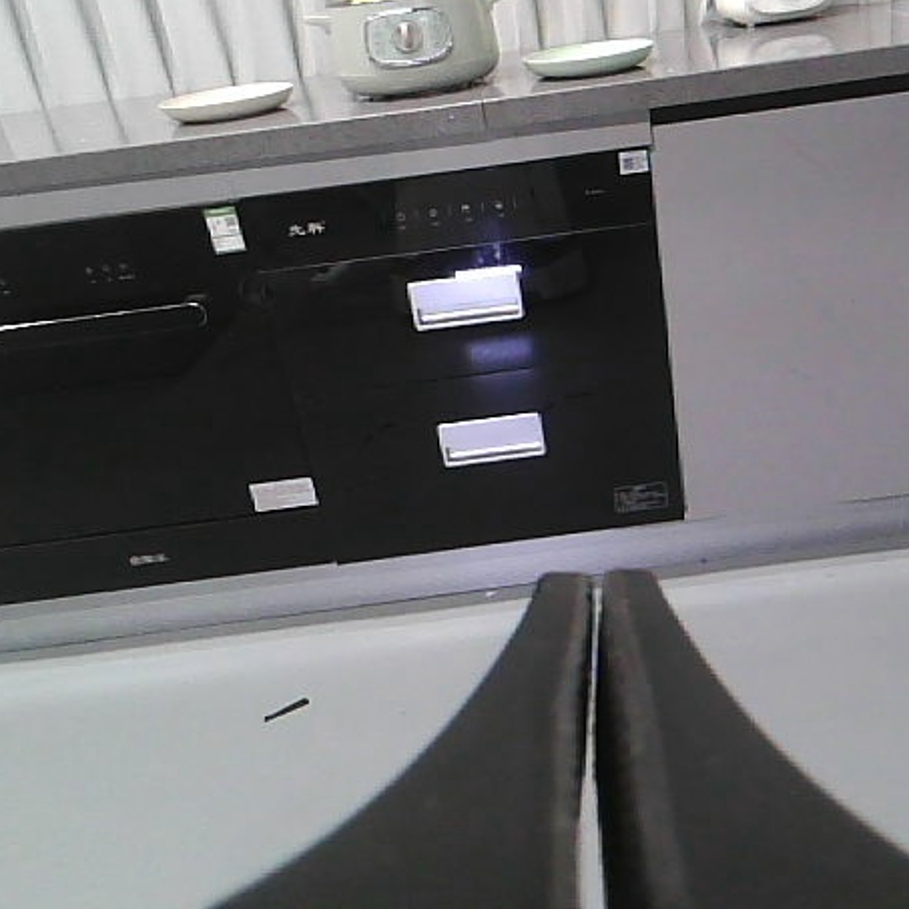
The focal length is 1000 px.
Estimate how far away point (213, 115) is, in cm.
145.2
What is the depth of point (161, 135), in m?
1.413
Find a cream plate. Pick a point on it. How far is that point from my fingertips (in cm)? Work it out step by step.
Where the fingertips would meet: at (599, 647), depth ~ 12.0 cm
Cream plate: at (251, 97), depth ~ 146.0 cm
Forward = object depth - fingertip depth = 146.0 - 12.0 = 134.0 cm
Right of the fingertips ~ -50.4 cm
Down from the fingertips ~ -47.0 cm
Total distance = sqrt(forward**2 + right**2 + down**2) = sqrt(134.0**2 + (-50.4)**2 + (-47.0)**2) = 150.7 cm
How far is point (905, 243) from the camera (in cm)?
146.6
